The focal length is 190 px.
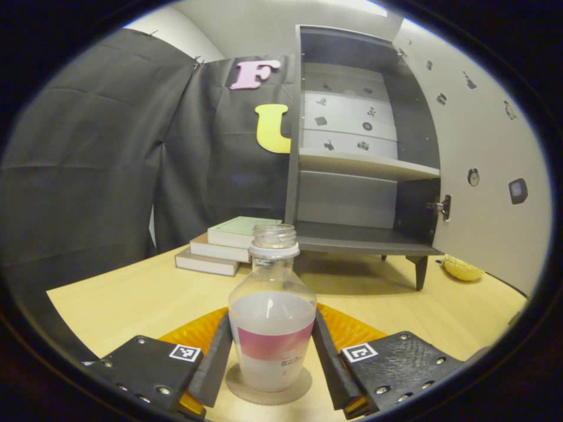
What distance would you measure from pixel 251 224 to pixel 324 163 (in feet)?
1.000

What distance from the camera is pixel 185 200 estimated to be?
0.876 m

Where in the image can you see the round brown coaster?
[271, 397]

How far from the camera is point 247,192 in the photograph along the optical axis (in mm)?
850

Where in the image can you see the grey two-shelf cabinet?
(360,175)

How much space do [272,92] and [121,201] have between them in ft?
3.311

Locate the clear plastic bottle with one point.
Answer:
(272,316)

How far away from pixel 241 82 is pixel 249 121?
37.8 cm

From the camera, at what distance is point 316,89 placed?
0.637m

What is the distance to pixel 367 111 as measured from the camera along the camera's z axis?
2.018ft

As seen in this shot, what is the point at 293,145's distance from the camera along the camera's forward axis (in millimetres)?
336

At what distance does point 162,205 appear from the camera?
880mm

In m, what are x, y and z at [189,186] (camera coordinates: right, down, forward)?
(-0.468, -0.147, 0.870)

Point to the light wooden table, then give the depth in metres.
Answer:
(131, 293), 0.261 metres

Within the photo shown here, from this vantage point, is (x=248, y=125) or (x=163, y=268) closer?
(x=163, y=268)

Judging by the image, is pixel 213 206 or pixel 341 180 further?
pixel 213 206

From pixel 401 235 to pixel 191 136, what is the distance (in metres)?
1.073

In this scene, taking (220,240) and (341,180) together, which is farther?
(341,180)

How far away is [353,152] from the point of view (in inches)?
24.90

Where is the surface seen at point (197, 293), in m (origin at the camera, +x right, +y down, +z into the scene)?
(-0.178, 0.202, 0.336)

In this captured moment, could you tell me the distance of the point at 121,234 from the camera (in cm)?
64.7
